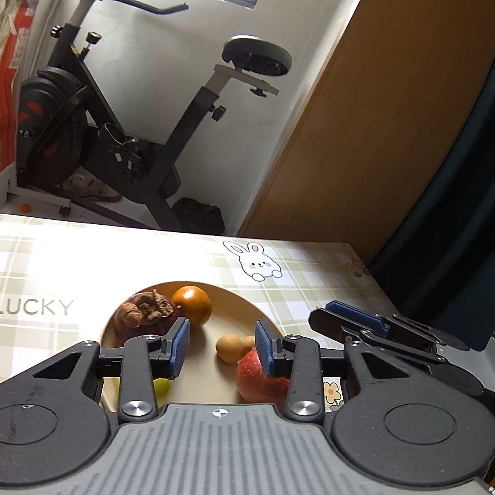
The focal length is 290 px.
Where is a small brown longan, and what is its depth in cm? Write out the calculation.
Pixel: (229, 346)
Edges: (221, 357), (240, 338)
Span in pixels = sqrt((240 - 221)**2 + (357 - 338)**2) = 27 px
Real span ~ 2.7 cm
Distance from the camera = focal length * real span / span in pixels = 290 * 2.7 / 27 = 29.0 cm
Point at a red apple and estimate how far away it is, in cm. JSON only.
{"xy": [255, 387], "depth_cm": 21.9}
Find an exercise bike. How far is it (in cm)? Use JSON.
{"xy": [58, 141], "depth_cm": 87.8}
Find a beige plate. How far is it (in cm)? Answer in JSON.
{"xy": [206, 380], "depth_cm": 25.5}
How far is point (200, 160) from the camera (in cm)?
120.5
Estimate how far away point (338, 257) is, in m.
0.543
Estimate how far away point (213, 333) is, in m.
0.297
